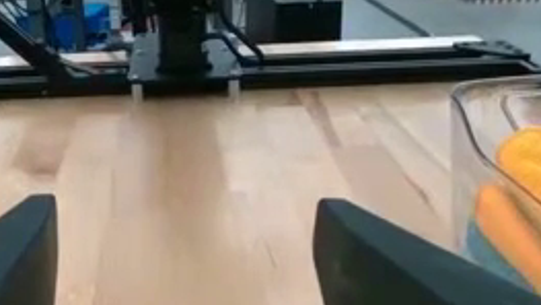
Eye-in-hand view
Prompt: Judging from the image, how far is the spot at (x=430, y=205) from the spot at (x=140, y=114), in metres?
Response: Estimated: 0.301 metres.

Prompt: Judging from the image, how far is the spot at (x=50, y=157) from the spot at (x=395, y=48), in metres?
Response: Estimated: 0.464 metres.

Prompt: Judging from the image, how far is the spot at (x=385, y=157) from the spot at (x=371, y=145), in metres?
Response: Estimated: 0.026 metres.

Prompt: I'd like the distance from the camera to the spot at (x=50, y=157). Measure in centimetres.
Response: Its depth is about 58.0 centimetres.

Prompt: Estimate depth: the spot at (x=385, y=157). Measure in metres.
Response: The depth is 0.604 metres.

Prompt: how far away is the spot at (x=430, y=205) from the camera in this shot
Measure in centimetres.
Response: Depth: 53.0 centimetres.

